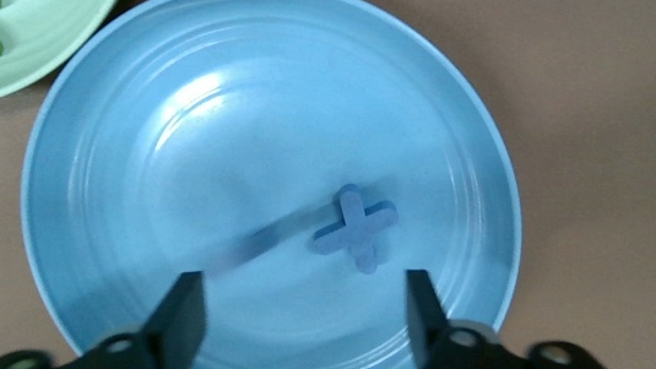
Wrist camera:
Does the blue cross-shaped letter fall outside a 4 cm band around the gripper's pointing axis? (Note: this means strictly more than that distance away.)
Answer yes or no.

No

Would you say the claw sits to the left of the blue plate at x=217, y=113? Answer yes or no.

No

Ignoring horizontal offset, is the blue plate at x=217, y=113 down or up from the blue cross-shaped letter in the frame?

Up

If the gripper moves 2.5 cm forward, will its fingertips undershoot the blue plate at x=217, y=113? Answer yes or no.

Yes

